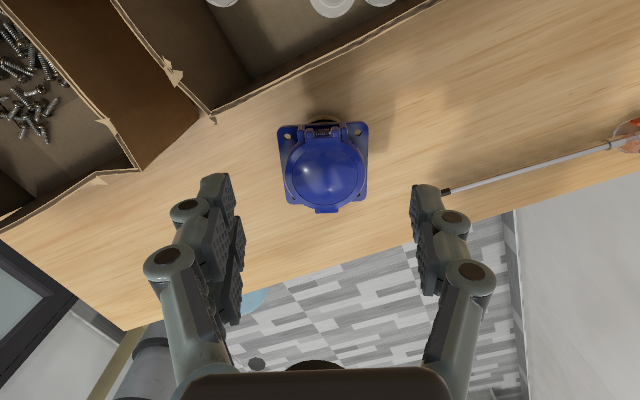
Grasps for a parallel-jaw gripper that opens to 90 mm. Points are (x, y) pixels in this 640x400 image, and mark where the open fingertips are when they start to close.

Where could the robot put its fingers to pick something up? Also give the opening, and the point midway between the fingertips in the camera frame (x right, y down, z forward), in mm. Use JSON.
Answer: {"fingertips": [[267, 159], [381, 155]], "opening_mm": 80, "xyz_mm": [3, -30, 198]}

